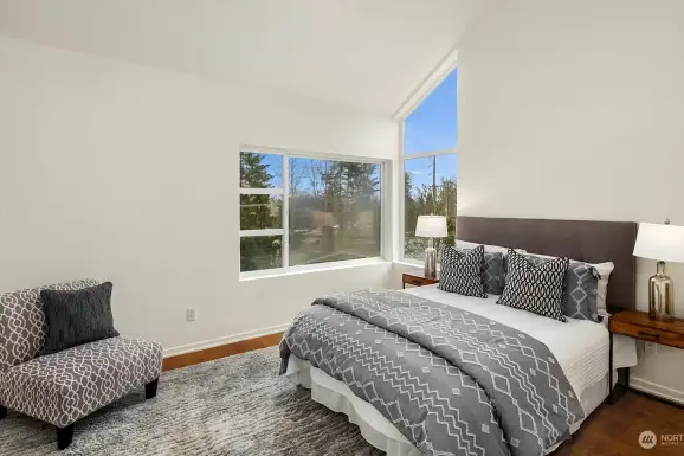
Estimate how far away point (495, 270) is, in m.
3.35
